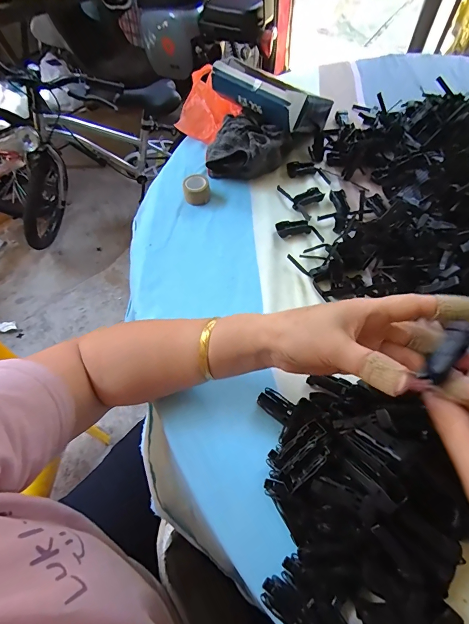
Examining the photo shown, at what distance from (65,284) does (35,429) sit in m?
1.38

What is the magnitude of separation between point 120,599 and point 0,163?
2001mm

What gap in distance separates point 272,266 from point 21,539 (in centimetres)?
35.3

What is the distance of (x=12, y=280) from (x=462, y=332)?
1763 millimetres

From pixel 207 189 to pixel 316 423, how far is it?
0.36 metres

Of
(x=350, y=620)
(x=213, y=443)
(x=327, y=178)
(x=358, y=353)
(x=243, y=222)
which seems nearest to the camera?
(x=358, y=353)

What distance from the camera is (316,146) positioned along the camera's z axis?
56.6cm

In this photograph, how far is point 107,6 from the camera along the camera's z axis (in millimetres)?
2123

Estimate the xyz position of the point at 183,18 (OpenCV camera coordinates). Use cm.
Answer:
(-25.5, -145.8, 172.3)

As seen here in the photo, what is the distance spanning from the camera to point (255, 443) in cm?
33.7

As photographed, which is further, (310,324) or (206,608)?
(206,608)

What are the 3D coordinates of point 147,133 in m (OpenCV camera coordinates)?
(-0.361, -0.746, 1.450)

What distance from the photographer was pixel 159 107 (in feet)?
4.45

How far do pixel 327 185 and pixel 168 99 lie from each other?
43.33 inches

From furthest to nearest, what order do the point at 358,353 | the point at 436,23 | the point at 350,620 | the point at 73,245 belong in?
the point at 436,23
the point at 73,245
the point at 350,620
the point at 358,353

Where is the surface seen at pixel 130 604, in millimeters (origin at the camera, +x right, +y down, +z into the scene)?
(-73, 207, 246)

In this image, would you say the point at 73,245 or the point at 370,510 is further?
the point at 73,245

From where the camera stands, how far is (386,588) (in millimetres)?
244

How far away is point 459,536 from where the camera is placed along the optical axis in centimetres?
25.7

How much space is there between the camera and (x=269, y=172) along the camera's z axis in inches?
21.34

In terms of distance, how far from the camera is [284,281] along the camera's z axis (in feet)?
1.41

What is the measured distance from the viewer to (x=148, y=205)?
0.53 meters

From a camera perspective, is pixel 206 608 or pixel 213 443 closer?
pixel 213 443
